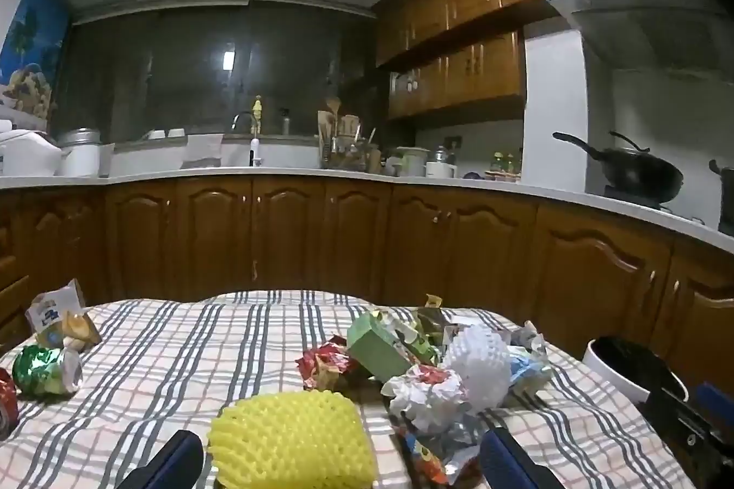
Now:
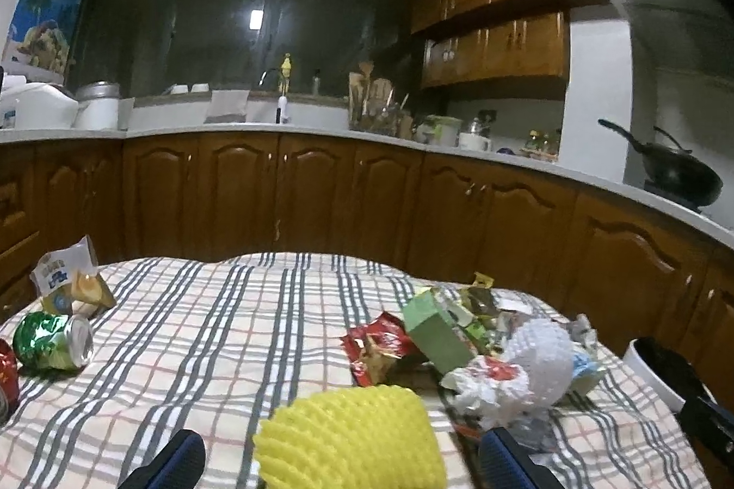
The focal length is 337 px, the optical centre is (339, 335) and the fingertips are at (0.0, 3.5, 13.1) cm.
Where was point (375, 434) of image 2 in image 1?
[303, 427]
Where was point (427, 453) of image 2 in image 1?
[354, 446]
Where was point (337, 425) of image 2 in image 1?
[270, 420]
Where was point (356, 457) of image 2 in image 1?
[285, 445]
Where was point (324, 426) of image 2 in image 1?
[259, 421]
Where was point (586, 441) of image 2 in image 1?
[532, 436]
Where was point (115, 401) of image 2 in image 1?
[101, 418]
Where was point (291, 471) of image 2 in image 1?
[232, 456]
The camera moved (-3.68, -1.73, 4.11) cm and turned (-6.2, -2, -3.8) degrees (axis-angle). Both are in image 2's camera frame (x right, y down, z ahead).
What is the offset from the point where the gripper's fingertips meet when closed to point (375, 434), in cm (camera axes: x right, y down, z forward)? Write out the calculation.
In image 1: (303, 427)
Lens distortion: small
Without the rotation = (303, 427) rotated by (6.2, 2, 3.8) degrees = (311, 386)
Shift in x = 311 - 375 = -64 px
Pixels from centre = 311 - 339 = -28 px
Depth = (focal length × move right - pixels from centre × move ahead) / shift = (337 × (-3.68) - (-28) × 4.11) / (-64) = (-1240.16 - (-115.08)) / (-64) = -1125.08 / (-64) = 17.6 cm
Right of the camera ≈ 2.0 cm
Down from the camera ≈ 5.3 cm
From the fingertips = (right, down, depth) - fingertips = (2.0, 5.3, 17.6) - (0.0, 3.5, 13.1) = (2.0, 1.8, 4.5) cm
Between the fingers? no
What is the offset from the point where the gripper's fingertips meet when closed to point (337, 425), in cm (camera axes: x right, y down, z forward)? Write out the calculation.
In image 1: (270, 420)
Lens distortion: small
Without the rotation = (270, 420) rotated by (6.2, 2, 3.8) degrees = (279, 377)
Shift in x = 279 - 337 = -58 px
Pixels from centre = 279 - 339 = -60 px
Depth = (focal length × move right - pixels from centre × move ahead) / shift = (337 × (-3.68) - (-60) × 4.11) / (-58) = (-1240.16 - (-246.6)) / (-58) = -993.56 / (-58) = 17.1 cm
Right of the camera = (x - centre x) × depth / focal length = (337 - 339) × 17.1 / 337 = -0.1 cm
Down from the camera = (y - centre y) × depth / focal length = (425 - 335) × 17.1 / 337 = 4.6 cm
From the fingertips = (right, down, depth) - fingertips = (-0.1, 4.6, 17.1) - (0.0, 3.5, 13.1) = (-0.1, 1.1, 4.0) cm
Between the fingers? no
